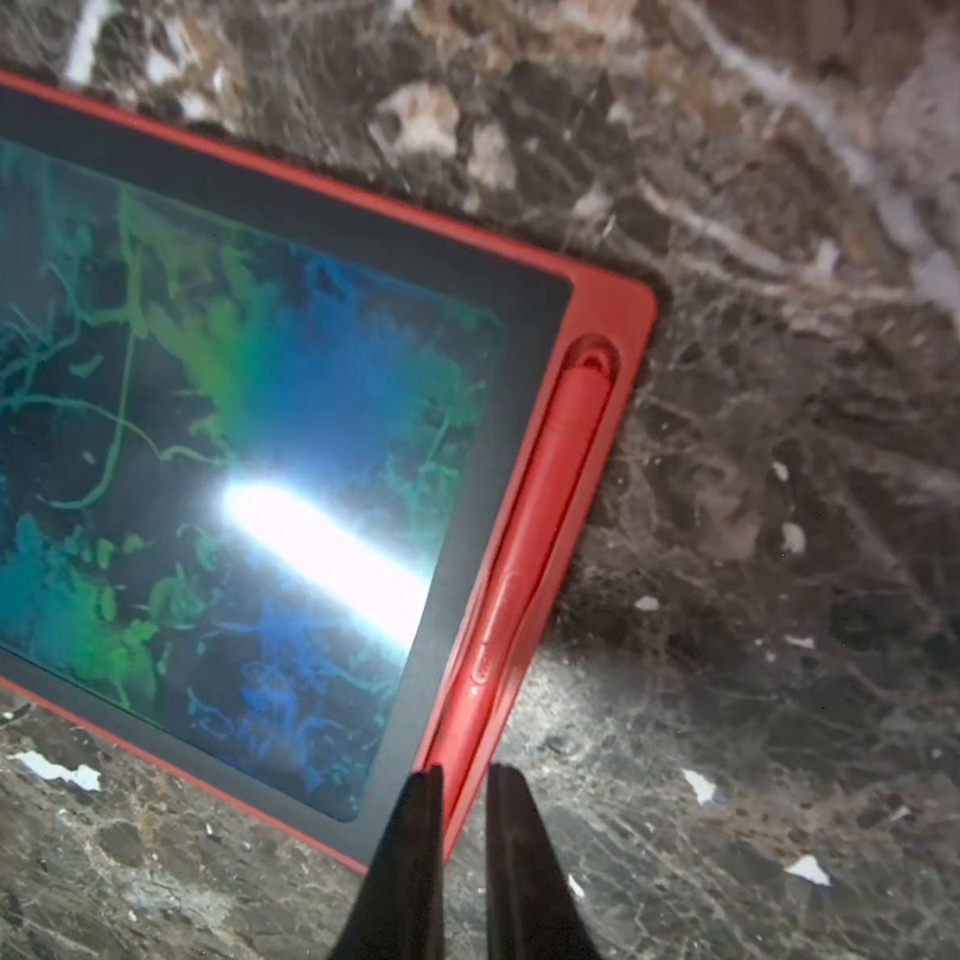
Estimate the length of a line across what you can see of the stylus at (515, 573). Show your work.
Actual span: about 8.8 cm
Edges: (449, 755), (598, 347)
Apparent span = sqrt((598 - 449)^2 + (755 - 347)^2) = 434 px
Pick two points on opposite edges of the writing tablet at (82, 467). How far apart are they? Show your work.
Actual span: about 14.6 cm
Edges: (10, 684), (193, 136)
Apparent span = sqrt((193 - 10)^2 + (684 - 136)^2) = 578 px
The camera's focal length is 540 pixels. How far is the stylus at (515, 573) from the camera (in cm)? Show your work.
Distance from the camera = focal length * actual span / apparent span = 540 * 8.8 / 434 = 10.9 cm
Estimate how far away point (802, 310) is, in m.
0.094
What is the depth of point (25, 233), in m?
0.121
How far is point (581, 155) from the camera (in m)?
0.097
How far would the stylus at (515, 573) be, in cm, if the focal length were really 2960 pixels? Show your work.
Distance from the camera = focal length * actual span / apparent span = 2960 * 8.8 / 434 = 60.0 cm
